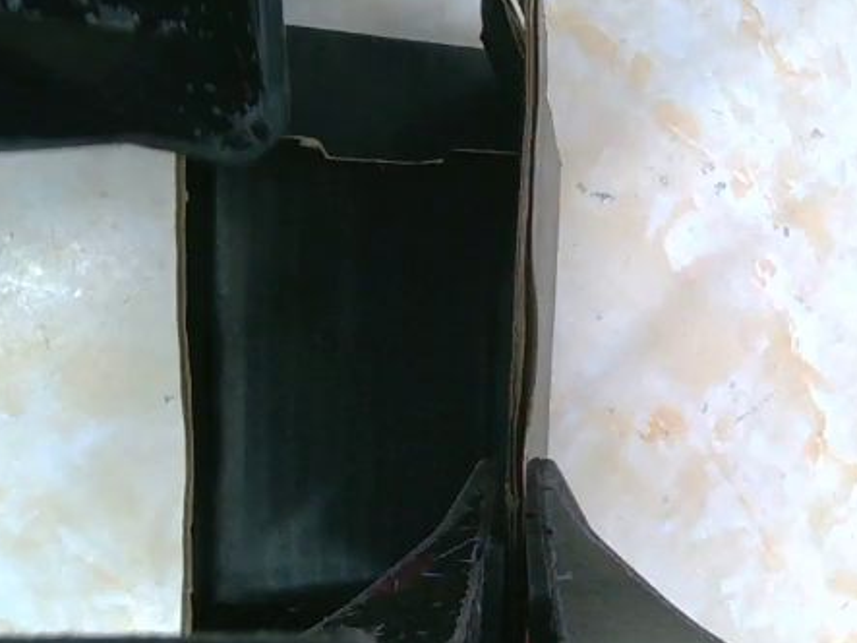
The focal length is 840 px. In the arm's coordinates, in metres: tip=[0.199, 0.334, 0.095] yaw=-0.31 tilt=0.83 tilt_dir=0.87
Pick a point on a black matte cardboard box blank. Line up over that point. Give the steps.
Black matte cardboard box blank: at (368, 244)
Spot straight below the gripper: (413, 407)
Offset right in the picture ≈ -0.010 m
Offset up in the picture ≈ 0.042 m
Picture right, in the arm's axes = (cos(yaw), sin(yaw)) = (cos(-0.31), sin(-0.31)) = (0.952, -0.305)
Picture up, in the arm's axes = (-sin(yaw), cos(yaw)) = (0.305, 0.952)
Move = offset right × picture right + offset up × picture up = -0.010 × (0.952, -0.305) + 0.042 × (0.305, 0.952) = (0.003, 0.043) m
Goal = tip + move = (0.199, 0.334) + (0.003, 0.043) = (0.202, 0.377) m
Length of the move = √(0.003² + 0.043²) = 0.043 m
Lined up to begin with (within 0.02 m)? 0.043 ≥ 0.02, so no
